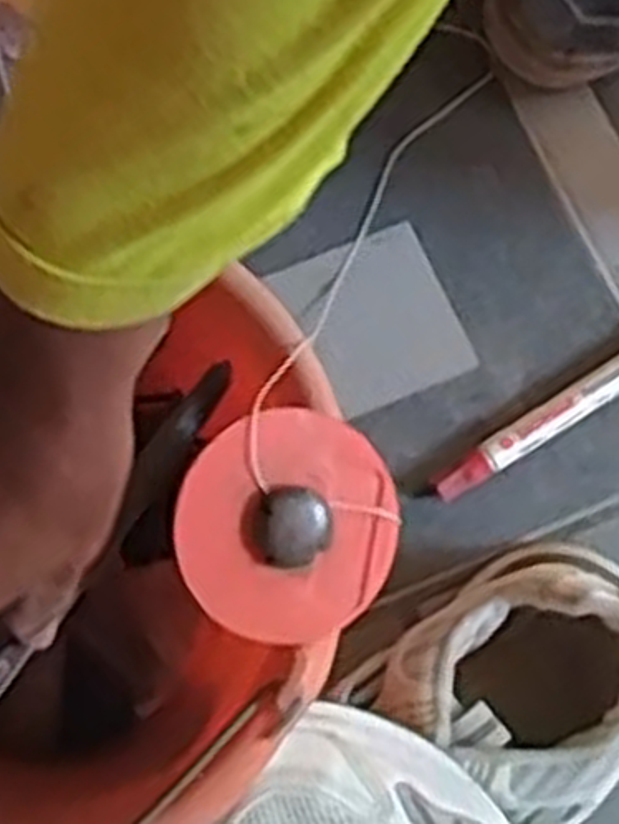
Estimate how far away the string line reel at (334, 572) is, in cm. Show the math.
Endpoints: (285, 407), (286, 647)
True size ≈ 8.1 cm
Apparent size = sqrt((286 - 285)^2 + (647 - 407)^2) = 240 px
Focal length ≈ 1280 px
Distance from the camera = focal length * true size / apparent size = 1280 * 8.1 / 240 = 43.2 cm
